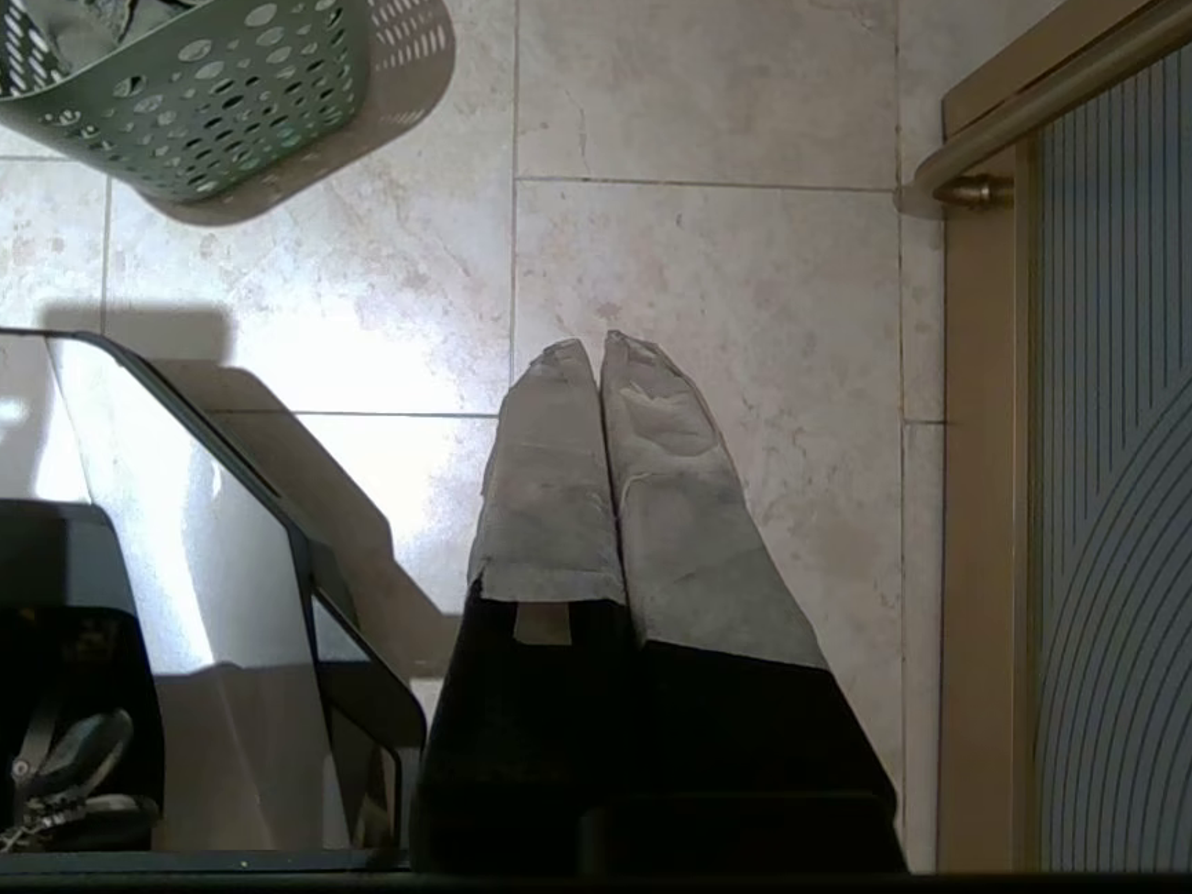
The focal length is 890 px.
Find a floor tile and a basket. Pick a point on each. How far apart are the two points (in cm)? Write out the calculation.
Floor tile: at (706, 10), depth ≈ 74.8 cm
Basket: at (234, 83), depth ≈ 52.3 cm
Gap across the image ≈ 35.8 cm
Depth gap = 74.8 − 52.3 = 22.5 cm
Straight-line distance = √(gap across the image² + depth gap²) = √(35.8² + 22.5²) = 42.3 cm
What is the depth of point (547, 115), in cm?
73.9
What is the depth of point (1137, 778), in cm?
52.7
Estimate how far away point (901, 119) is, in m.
0.751
